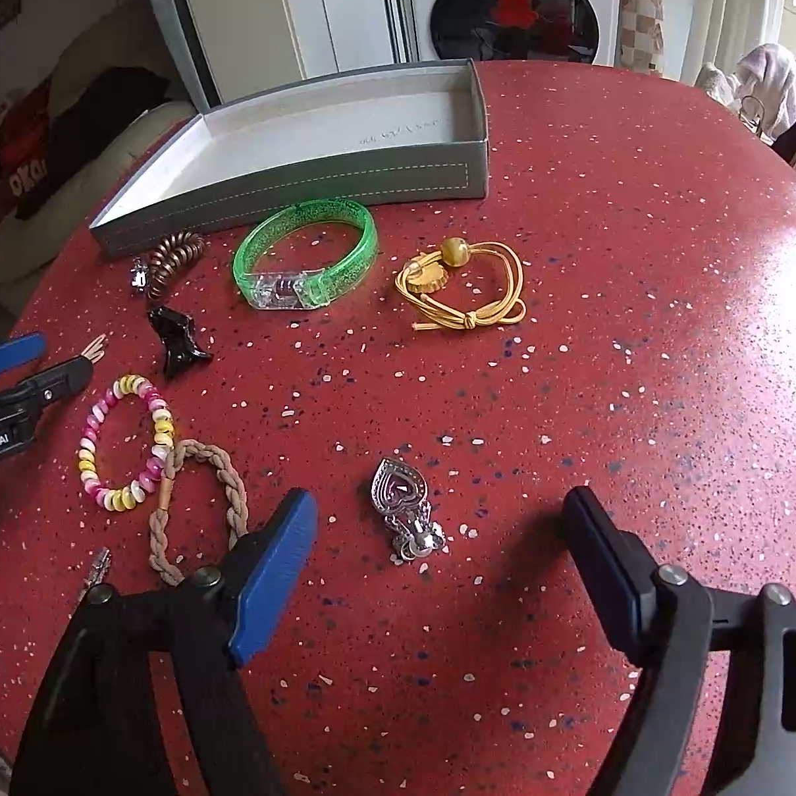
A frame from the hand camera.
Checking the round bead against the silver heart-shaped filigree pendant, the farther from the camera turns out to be the round bead.
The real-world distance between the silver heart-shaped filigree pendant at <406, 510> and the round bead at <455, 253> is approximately 4 inches.
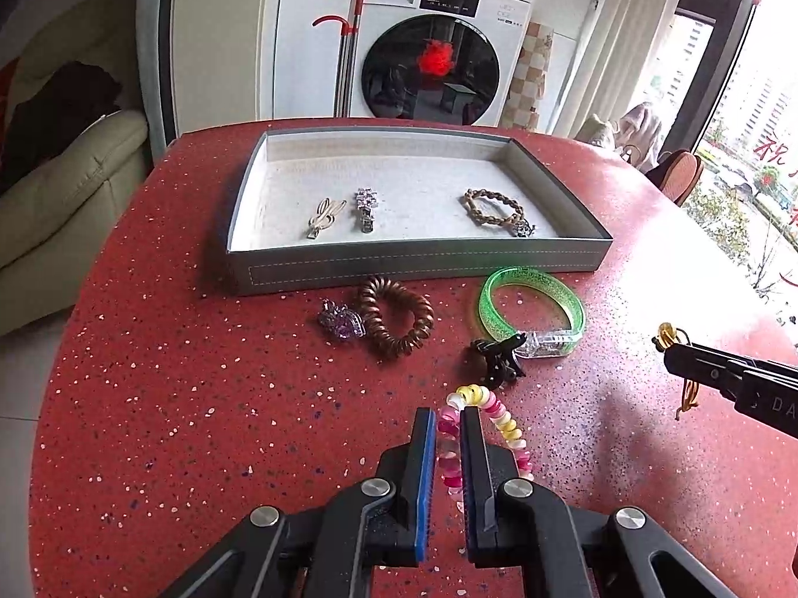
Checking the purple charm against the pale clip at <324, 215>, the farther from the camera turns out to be the pale clip.
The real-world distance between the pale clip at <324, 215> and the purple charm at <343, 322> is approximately 5 inches.
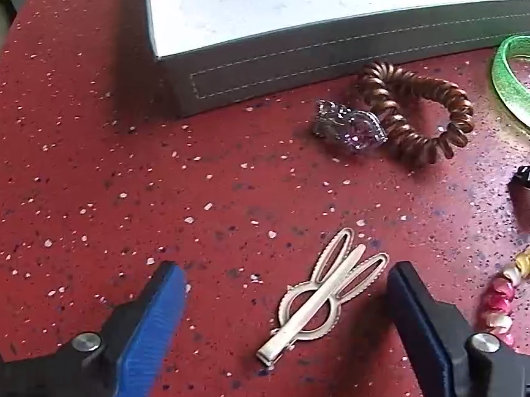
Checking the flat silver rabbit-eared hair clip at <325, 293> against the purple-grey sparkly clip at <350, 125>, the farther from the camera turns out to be the purple-grey sparkly clip.
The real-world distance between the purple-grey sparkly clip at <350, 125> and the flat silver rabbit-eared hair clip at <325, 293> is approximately 3 inches.
